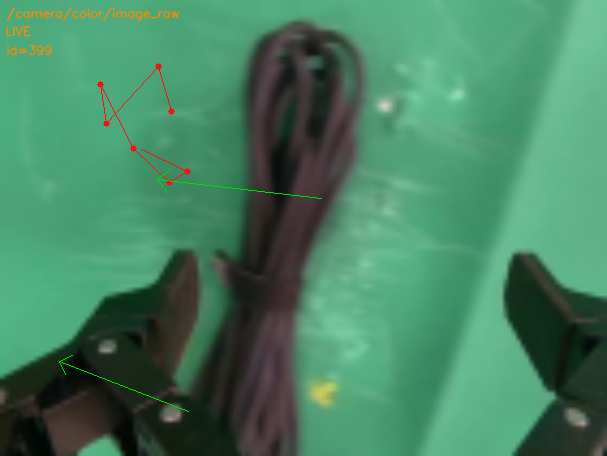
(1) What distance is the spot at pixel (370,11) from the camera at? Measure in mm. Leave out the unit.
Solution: 175
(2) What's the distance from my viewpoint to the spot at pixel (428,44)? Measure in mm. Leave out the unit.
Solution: 176
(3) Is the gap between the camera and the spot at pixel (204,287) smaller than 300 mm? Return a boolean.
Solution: True
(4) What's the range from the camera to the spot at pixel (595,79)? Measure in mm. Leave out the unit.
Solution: 175
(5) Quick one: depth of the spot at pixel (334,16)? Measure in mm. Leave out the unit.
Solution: 176
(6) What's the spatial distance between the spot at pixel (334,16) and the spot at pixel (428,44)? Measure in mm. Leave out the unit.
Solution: 35
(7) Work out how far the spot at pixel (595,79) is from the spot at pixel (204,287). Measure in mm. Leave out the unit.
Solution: 167
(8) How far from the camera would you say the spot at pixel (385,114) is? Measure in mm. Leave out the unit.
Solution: 180
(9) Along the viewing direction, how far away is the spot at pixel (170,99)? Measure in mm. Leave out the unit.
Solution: 182
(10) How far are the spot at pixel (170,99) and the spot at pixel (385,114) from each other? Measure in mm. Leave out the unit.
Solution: 80
